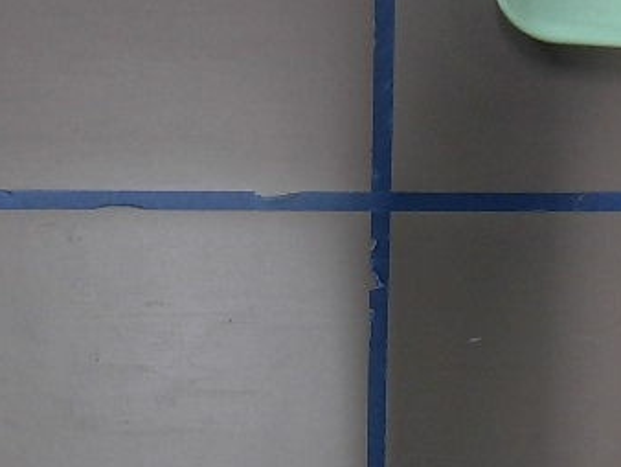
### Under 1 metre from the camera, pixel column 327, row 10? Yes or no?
Yes

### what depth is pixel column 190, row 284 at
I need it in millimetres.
About 447 millimetres

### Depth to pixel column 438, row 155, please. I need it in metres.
About 0.43 metres

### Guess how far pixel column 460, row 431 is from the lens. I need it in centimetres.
About 46 centimetres

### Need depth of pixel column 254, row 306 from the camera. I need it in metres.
About 0.45 metres

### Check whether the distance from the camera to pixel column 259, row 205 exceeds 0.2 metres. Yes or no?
Yes

